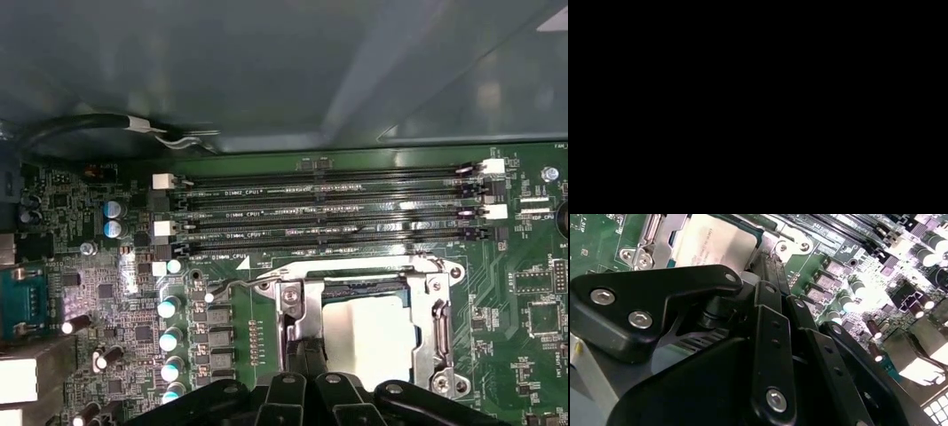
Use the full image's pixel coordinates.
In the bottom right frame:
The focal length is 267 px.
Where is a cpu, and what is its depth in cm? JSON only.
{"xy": [712, 246], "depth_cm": 15.2}
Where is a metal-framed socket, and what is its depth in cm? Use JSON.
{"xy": [662, 216], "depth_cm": 14.7}
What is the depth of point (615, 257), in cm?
16.8
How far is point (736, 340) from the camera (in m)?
0.089
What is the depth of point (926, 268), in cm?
16.1
